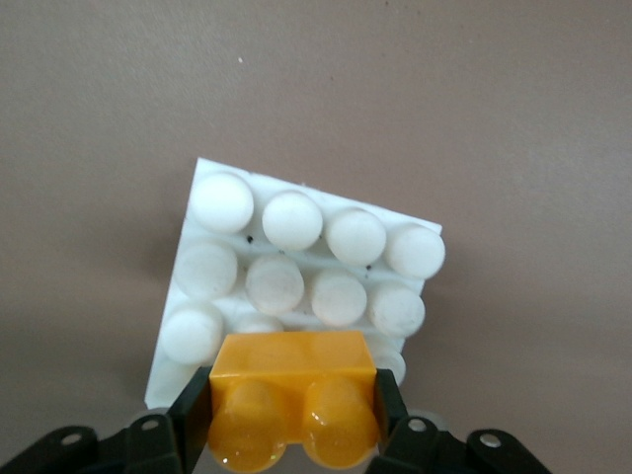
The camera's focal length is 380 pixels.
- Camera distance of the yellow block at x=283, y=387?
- about 13.9 cm
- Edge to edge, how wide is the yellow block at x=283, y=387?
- about 6.0 cm
